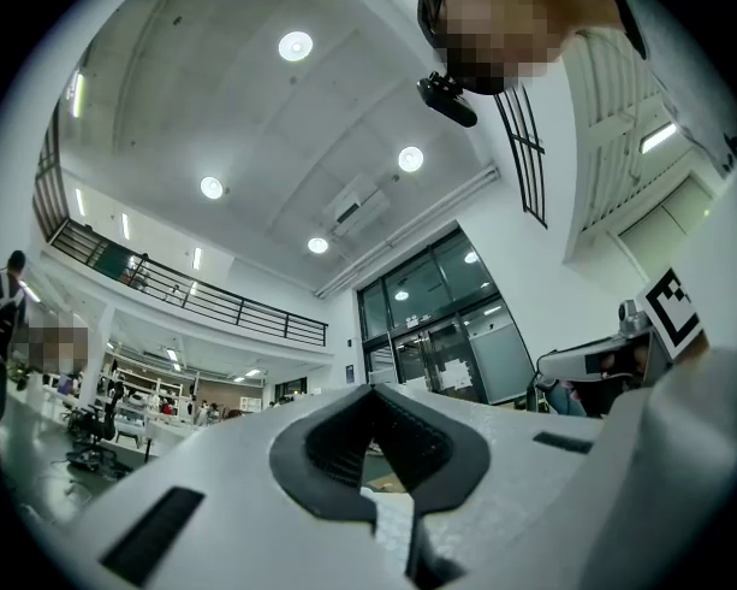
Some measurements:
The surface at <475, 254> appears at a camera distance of 4042 mm.
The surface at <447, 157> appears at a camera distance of 3854 mm.
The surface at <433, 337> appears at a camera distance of 4125 mm.
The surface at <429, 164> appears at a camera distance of 4021 mm.
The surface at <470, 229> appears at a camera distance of 4006 mm.
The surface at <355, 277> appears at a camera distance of 5966 mm.
